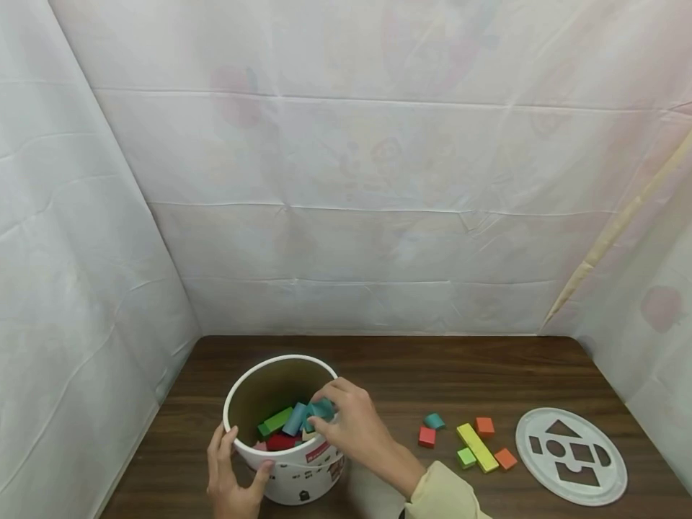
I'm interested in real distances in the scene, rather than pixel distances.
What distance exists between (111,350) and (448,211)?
639 millimetres

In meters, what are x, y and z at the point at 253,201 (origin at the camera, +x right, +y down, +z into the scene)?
(-0.164, -0.113, 0.599)

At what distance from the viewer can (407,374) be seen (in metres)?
0.75

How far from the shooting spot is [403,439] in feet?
2.08

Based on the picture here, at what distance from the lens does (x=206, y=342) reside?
0.85 metres

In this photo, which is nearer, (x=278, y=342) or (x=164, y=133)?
(x=164, y=133)

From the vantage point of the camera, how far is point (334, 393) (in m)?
0.43

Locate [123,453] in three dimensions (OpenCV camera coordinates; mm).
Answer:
(-392, 380, 604)

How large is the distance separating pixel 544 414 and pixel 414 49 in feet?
2.46

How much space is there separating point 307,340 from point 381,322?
0.641 ft

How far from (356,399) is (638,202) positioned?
627mm

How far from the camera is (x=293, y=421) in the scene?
62.7 centimetres

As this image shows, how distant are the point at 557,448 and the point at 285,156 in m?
0.74

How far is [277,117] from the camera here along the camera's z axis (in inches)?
19.71

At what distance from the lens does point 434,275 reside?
71.1 cm

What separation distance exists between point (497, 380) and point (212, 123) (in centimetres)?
78.4

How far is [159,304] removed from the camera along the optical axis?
695 millimetres

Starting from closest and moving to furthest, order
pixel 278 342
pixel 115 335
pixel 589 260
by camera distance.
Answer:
pixel 115 335
pixel 589 260
pixel 278 342

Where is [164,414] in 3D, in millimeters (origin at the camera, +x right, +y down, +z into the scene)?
(-372, 352, 698)

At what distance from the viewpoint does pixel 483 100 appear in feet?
1.60

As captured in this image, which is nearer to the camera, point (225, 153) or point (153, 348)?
point (225, 153)

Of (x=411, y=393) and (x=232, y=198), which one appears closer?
(x=232, y=198)

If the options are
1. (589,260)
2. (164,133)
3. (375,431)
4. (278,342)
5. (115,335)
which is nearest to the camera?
(375,431)
